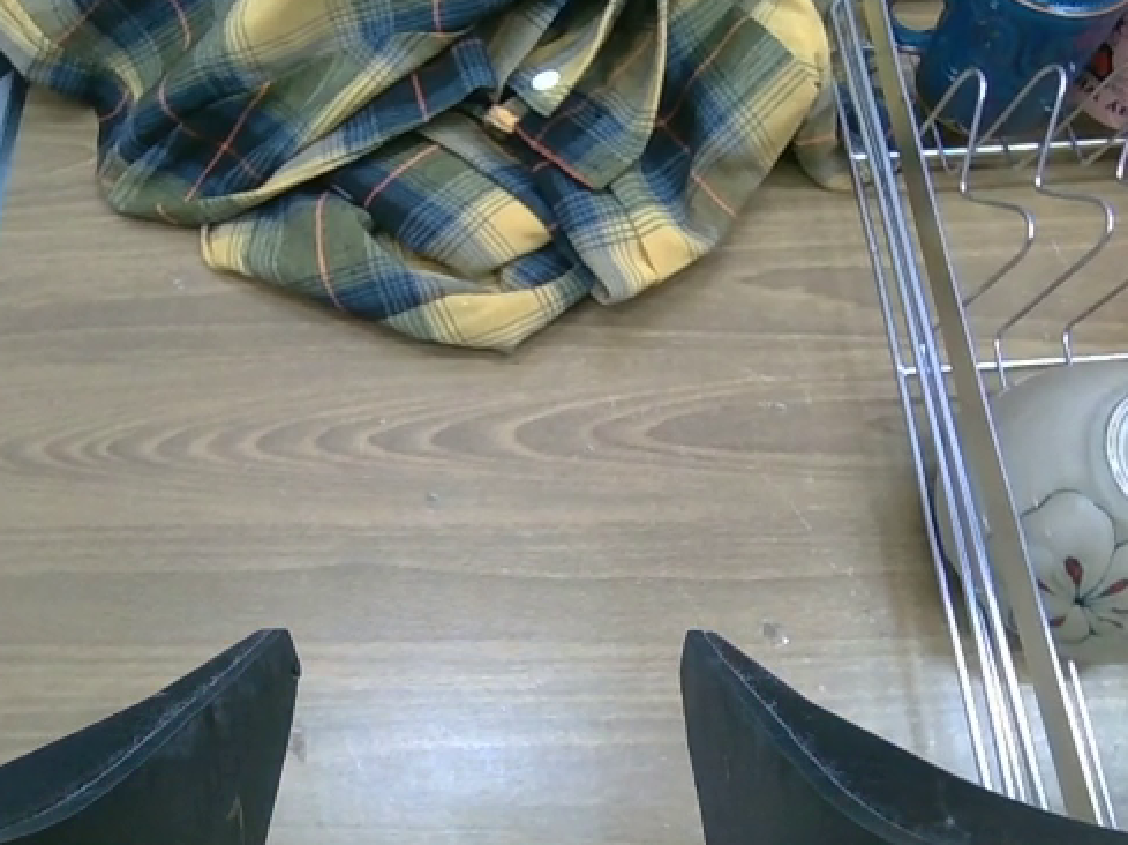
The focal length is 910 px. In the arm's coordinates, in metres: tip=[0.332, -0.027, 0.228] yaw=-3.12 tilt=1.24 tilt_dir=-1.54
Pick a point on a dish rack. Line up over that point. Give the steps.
Dish rack: pixel (1029, 252)
Where the gripper would land: (523, 785)
Error right in the picture ≈ 0.236 m
Error up in the picture ≈ 0.236 m
Picture right, in the arm's axes = (cos(yaw), sin(yaw)) = (cos(-3.12), sin(-3.12)) = (-1.000, -0.022)
Picture up, in the arm's axes = (-sin(yaw), cos(yaw)) = (0.022, -1.000)
Move = error right × picture right + error up × picture up = 0.236 × (-1.000, -0.022) + 0.236 × (0.022, -1.000) = (-0.231, -0.241) m
New position = tip + move = (0.332, -0.027) + (-0.231, -0.241) = (0.101, -0.268) m
Length of the move = √((-0.231)² + (-0.241)²) = 0.334 m
Lined up to begin with (within 0.02 m)? 0.334 ≥ 0.02, so no
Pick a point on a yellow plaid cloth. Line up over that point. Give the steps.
Yellow plaid cloth: pixel (450, 158)
Where the gripper would land: (523, 785)
Error right in the picture ≈ -0.031 m
Error up in the picture ≈ 0.272 m
Picture right, in the arm's axes = (cos(yaw), sin(yaw)) = (cos(-3.12), sin(-3.12)) = (-1.000, -0.022)
Picture up, in the arm's axes = (-sin(yaw), cos(yaw)) = (0.022, -1.000)
Move = error right × picture right + error up × picture up = -0.031 × (-1.000, -0.022) + 0.272 × (0.022, -1.000) = (0.037, -0.271) m
New position = tip + move = (0.332, -0.027) + (0.037, -0.271) = (0.369, -0.298) m
Length of the move = √(0.037² + (-0.271)²) = 0.274 m
Lined up to begin with (within 0.02 m)? 0.274 ≥ 0.02, so no
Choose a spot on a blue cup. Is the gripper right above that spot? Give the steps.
Blue cup: pixel (1009, 26)
Where the gripper would land: (523, 785)
Error right in the picture ≈ 0.196 m
Error up in the picture ≈ 0.280 m
Picture right, in the arm's axes = (cos(yaw), sin(yaw)) = (cos(-3.12), sin(-3.12)) = (-1.000, -0.022)
Picture up, in the arm's axes = (-sin(yaw), cos(yaw)) = (0.022, -1.000)
Move = error right × picture right + error up × picture up = 0.196 × (-1.000, -0.022) + 0.280 × (0.022, -1.000) = (-0.190, -0.284) m
New position = tip + move = (0.332, -0.027) + (-0.190, -0.284) = (0.142, -0.311) m
Length of the move = √((-0.190)² + (-0.284)²) = 0.342 m
Lined up (within 0.02 m)? 0.342 ≥ 0.02, so no
